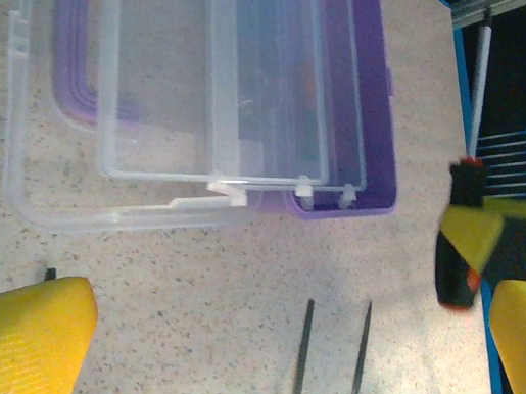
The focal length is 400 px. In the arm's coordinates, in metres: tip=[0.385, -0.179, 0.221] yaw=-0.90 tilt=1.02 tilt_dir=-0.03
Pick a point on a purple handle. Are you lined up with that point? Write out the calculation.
Purple handle: pixel (76, 98)
Where the gripper would land if it went straight down: (44, 268)
Offset right in the picture ≈ 0.005 m
Offset up in the picture ≈ 0.109 m
Picture right, in the arm's axes = (cos(yaw), sin(yaw)) = (cos(-0.90), sin(-0.90)) = (0.622, -0.783)
Picture up, in the arm's axes = (-sin(yaw), cos(yaw)) = (0.783, 0.622)
Move = offset right × picture right + offset up × picture up = 0.005 × (0.622, -0.783) + 0.109 × (0.783, 0.622) = (0.088, 0.064) m
New position = tip + move = (0.385, -0.179) + (0.088, 0.064) = (0.473, -0.115) m
Length of the move = √(0.088² + 0.064²) = 0.109 m
Lined up (within 0.02 m)? 0.109 ≥ 0.02, so no
